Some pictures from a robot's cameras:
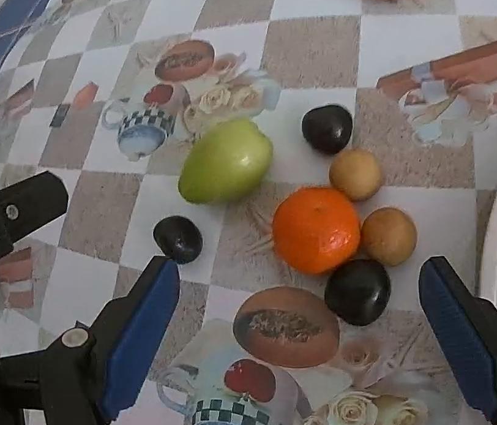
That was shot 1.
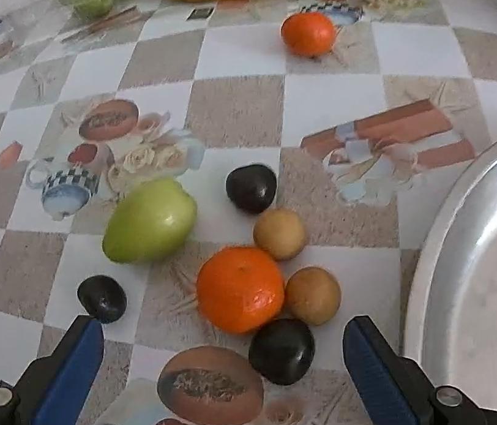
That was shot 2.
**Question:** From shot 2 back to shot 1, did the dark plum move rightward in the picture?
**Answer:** Yes.

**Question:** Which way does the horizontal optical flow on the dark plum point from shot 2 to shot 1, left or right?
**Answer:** Right.

